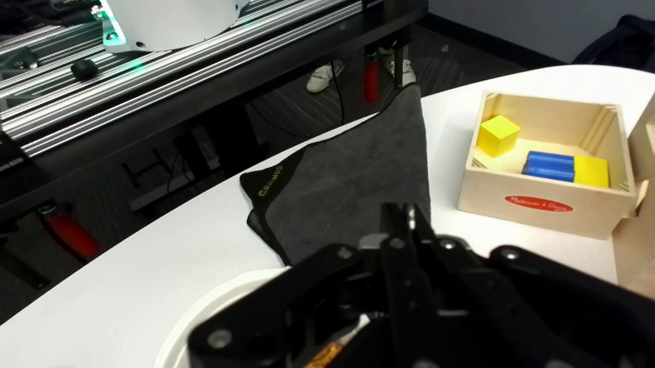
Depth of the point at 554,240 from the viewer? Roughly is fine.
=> 35 cm.
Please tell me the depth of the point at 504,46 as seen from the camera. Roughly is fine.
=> 181 cm.
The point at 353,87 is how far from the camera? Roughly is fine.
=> 189 cm.
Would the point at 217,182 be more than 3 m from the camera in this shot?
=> No.
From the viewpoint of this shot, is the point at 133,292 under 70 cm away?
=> Yes.
